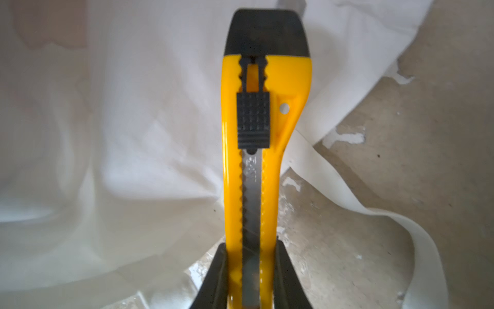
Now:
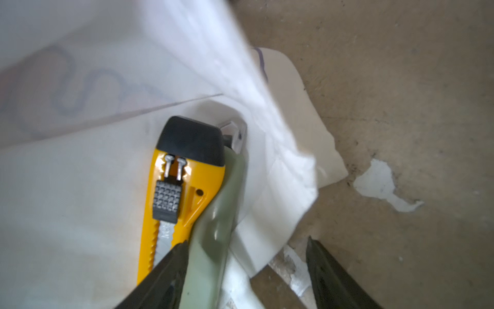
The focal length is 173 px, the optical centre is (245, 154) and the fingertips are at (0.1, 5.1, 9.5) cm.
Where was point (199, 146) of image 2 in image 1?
[278, 36]
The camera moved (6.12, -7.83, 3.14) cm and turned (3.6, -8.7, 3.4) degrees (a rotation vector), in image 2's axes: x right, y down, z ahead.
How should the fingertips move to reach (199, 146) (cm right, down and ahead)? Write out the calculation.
Same point in image 1: (278, 36)
Lens distortion: small, but non-square pixels can throw off triangulation
Estimated depth: about 9.6 cm
Right of the camera = (x - centre x) * depth / focal length = (199 - 245) * 9.6 / 173 = -2.6 cm
Down from the camera = (y - centre y) * depth / focal length = (146 - 154) * 9.6 / 173 = -0.4 cm
From the fingertips = (right, down, depth) - fingertips = (-2.6, -0.4, 9.6) - (0.1, 5.1, 9.5) = (-2.7, -5.5, 0.1) cm
If I closed now, would that point be between the fingertips? no
